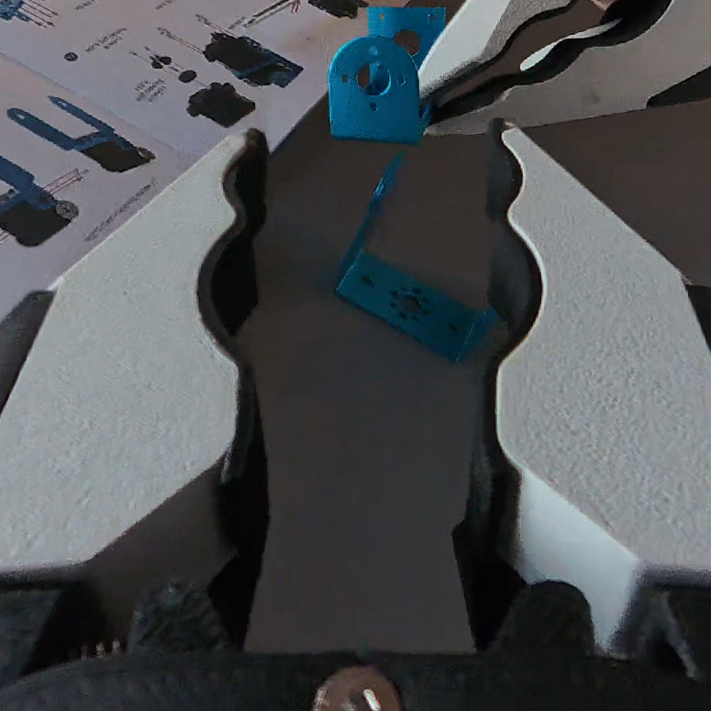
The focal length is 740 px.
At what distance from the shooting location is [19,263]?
0.789ft

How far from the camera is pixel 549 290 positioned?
92 mm

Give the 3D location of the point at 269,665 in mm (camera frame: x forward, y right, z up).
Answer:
(59, -6, -21)

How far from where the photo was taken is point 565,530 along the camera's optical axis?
0.233ft

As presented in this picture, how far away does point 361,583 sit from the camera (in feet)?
0.756

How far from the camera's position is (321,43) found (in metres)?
0.357

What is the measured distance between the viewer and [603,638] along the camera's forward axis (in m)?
0.073

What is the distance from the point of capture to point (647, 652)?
2.75 inches

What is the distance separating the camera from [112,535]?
71mm

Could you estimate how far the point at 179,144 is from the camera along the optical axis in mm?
294
